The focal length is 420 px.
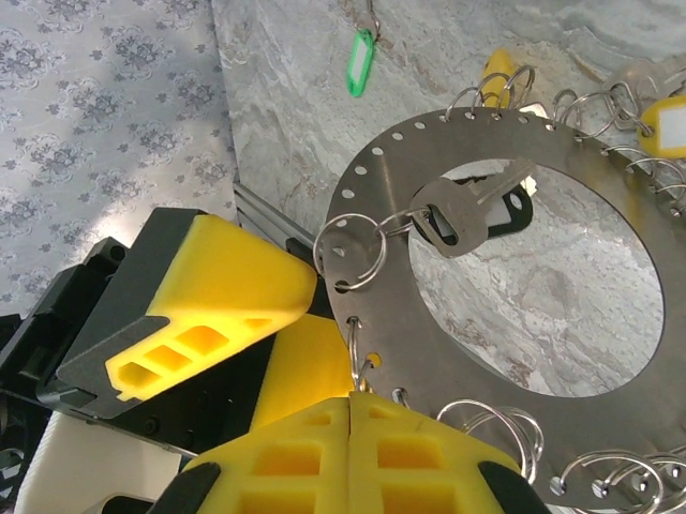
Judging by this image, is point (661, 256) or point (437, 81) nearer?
point (661, 256)

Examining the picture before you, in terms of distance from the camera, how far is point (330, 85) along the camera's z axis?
343 millimetres

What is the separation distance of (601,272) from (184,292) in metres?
0.18

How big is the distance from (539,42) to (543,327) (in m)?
0.14

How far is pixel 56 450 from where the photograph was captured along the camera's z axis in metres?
0.12

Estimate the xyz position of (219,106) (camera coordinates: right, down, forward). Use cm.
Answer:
(-18.5, -22.3, 61.6)

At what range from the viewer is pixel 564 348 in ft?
0.73

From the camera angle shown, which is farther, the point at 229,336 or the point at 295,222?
the point at 295,222

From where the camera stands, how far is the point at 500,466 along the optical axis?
62 millimetres

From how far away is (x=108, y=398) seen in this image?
0.12 m

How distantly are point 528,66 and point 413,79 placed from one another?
86mm

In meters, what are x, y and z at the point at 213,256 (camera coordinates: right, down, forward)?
(-0.033, 0.000, 0.105)

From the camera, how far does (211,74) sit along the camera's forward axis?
594mm

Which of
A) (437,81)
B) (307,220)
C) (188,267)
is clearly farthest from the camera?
(307,220)

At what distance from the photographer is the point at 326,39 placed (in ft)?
1.08

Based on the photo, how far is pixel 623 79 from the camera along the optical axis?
162mm

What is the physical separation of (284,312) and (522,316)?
18.1 centimetres
